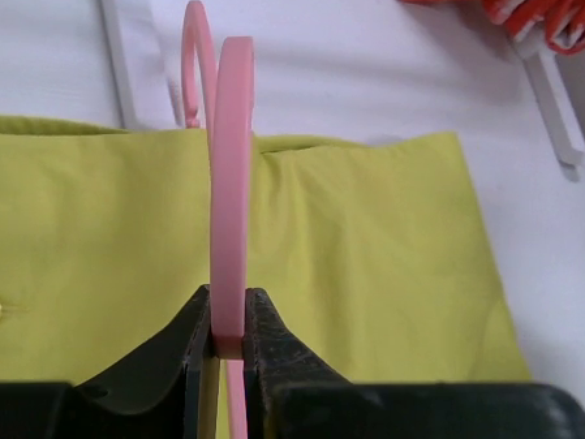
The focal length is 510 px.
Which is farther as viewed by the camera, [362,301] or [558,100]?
[558,100]

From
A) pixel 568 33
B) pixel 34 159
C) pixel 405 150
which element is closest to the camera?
pixel 34 159

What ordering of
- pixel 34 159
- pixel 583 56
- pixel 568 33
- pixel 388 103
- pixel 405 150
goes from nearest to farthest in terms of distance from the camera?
1. pixel 34 159
2. pixel 405 150
3. pixel 388 103
4. pixel 568 33
5. pixel 583 56

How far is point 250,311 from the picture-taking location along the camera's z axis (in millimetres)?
117

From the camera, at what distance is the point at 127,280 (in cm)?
26.5

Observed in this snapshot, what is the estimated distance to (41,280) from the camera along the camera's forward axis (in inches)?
9.79

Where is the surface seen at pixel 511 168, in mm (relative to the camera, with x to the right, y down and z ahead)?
(228, -53, 555)

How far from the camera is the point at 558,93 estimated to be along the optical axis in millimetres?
633

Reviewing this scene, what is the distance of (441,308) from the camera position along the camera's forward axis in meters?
0.377

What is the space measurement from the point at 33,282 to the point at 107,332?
45 mm

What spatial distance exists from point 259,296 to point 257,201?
0.181 m

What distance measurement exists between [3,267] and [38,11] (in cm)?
20.2

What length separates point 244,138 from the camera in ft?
0.343

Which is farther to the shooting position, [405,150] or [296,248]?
[405,150]

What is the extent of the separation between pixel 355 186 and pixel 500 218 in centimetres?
21.6

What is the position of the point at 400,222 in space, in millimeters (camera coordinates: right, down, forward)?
(79, 2, 382)

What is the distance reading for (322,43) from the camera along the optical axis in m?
0.485

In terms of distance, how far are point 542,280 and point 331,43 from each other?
0.304 metres

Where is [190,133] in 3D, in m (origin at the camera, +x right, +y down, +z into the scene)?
(-0.064, -0.053, 0.316)

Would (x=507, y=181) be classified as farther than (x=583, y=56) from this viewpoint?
No

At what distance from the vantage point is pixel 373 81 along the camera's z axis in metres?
0.500

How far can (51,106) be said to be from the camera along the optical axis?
0.323 m
